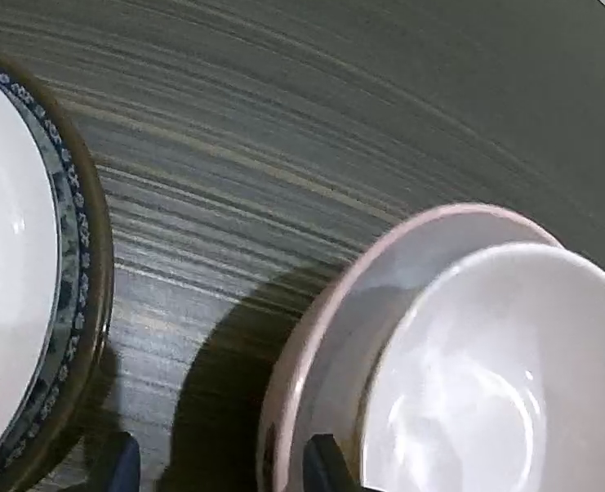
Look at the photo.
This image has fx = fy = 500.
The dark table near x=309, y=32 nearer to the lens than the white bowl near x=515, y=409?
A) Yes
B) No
B
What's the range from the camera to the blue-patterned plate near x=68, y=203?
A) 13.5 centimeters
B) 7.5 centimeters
A
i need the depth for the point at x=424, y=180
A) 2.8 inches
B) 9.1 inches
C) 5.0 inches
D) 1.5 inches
B
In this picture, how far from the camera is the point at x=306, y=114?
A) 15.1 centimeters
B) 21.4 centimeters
B
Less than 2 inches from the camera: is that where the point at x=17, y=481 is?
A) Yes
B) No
B
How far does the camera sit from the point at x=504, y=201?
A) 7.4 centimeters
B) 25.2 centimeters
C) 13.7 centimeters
B
